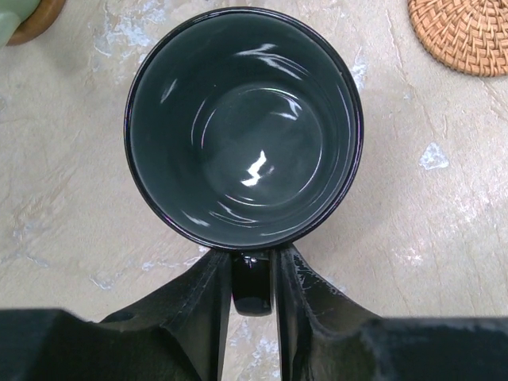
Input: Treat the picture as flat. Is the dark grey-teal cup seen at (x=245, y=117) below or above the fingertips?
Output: Above.
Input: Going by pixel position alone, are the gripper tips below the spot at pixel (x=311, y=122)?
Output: Yes.
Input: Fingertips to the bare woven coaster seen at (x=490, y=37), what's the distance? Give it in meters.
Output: 0.187 m.
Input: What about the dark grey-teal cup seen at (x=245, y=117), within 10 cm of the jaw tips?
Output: Yes.
